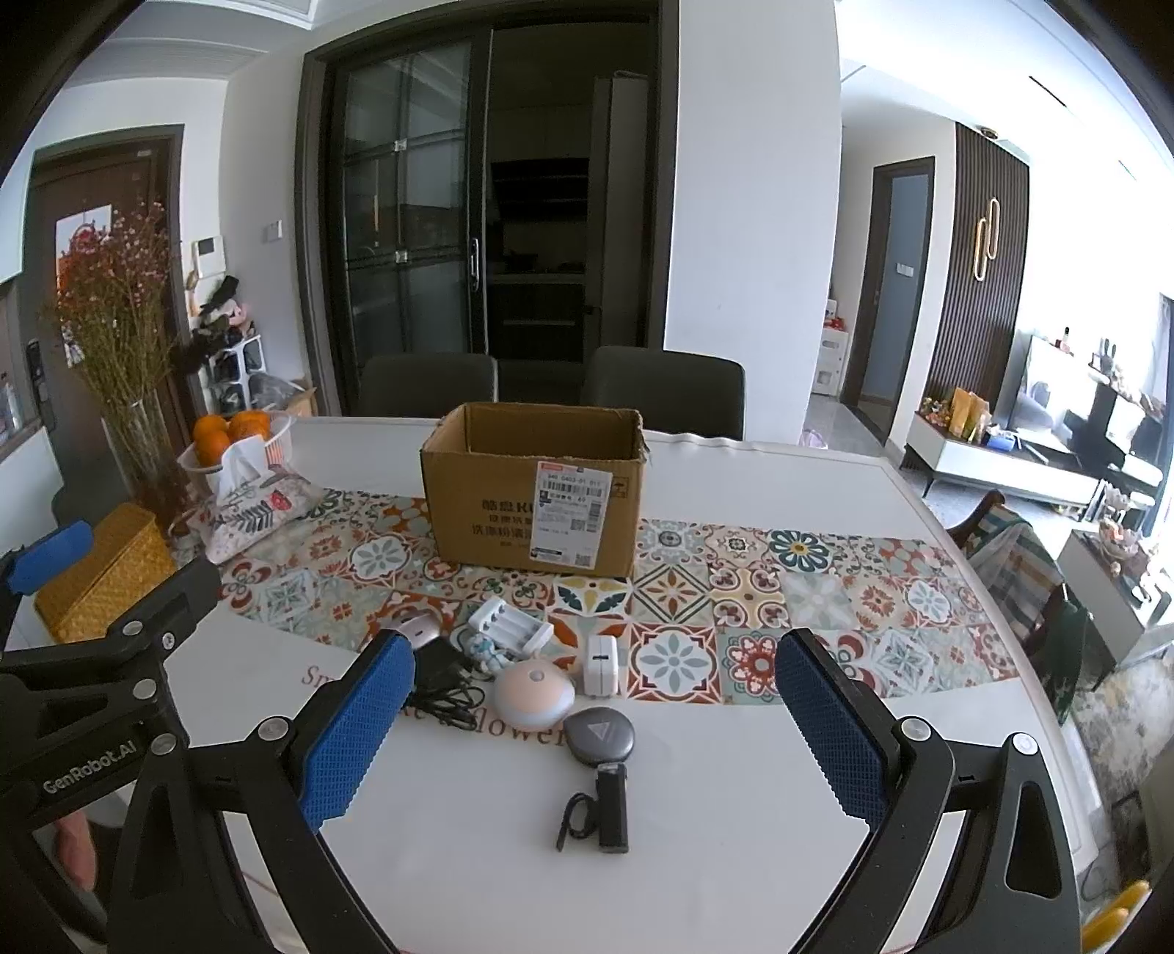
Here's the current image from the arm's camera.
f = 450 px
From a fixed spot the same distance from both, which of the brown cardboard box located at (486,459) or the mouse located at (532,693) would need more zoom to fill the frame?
the mouse
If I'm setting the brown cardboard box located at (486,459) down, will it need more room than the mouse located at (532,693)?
yes
